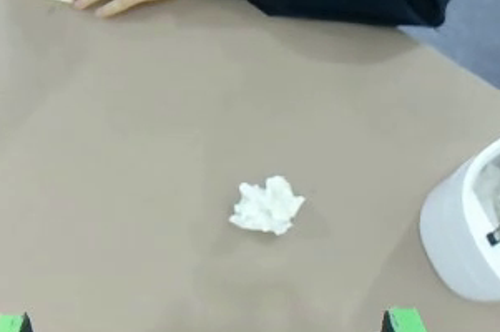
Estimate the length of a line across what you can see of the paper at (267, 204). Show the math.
Real size ~ 5.6 cm
Edge pixels: (259, 232), (277, 176)
Size in pixels = sqrt((277 - 259)**2 + (232 - 176)**2) = 59 px
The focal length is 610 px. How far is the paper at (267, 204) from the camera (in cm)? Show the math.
Depth = focal length * real size / size in pixels = 610 * 5.6 / 59 = 57.9 cm
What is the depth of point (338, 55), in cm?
62.8
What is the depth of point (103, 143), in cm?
60.5
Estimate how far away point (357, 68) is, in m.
0.625
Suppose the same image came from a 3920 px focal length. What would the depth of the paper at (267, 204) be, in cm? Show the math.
Depth = focal length * real size / size in pixels = 3920 * 5.6 / 59 = 372.1 cm
